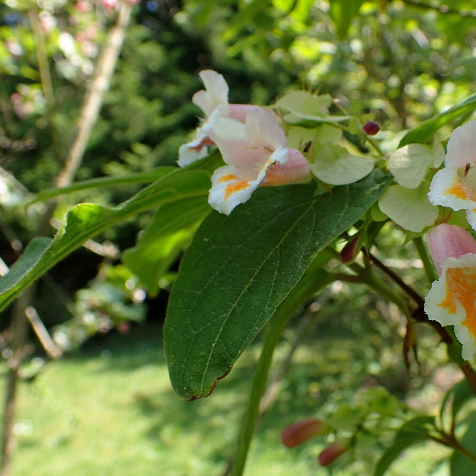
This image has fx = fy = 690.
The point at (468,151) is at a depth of 169 millimeters.
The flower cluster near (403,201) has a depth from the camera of 177 millimeters.
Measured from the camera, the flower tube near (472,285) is 172 millimeters away.
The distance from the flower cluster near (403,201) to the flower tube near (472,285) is 28 millimeters.
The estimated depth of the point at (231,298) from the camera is 167 millimeters.
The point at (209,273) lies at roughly 174 millimeters from the camera.
